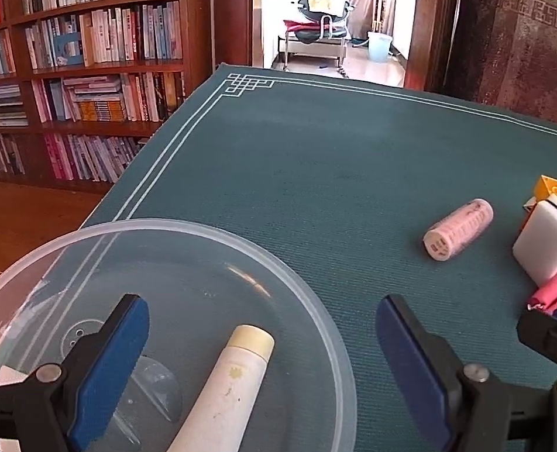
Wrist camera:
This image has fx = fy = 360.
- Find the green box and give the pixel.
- no green box in view
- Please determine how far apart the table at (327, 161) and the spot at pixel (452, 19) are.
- 75 centimeters
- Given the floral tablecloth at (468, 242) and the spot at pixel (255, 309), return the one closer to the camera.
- not found
